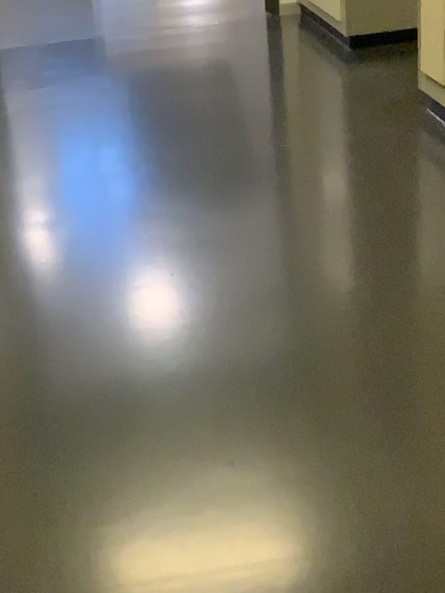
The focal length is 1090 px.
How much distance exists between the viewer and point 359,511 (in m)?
2.40

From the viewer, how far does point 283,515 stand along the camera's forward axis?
7.90 feet

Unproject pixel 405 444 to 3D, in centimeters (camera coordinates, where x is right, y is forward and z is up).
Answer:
(44, 262, -35)

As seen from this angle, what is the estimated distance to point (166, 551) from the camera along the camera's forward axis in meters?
2.32

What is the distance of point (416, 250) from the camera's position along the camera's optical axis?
3.63 meters

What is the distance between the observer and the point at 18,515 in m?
2.48

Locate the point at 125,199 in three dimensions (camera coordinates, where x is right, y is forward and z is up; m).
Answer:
(-0.38, 4.28, 0.38)

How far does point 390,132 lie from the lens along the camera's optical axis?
4843 millimetres

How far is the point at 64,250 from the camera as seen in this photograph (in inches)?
152

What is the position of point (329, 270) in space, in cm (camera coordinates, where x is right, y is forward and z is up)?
(35, 355, 8)

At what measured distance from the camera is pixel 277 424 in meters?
2.75

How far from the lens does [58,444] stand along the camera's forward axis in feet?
8.96
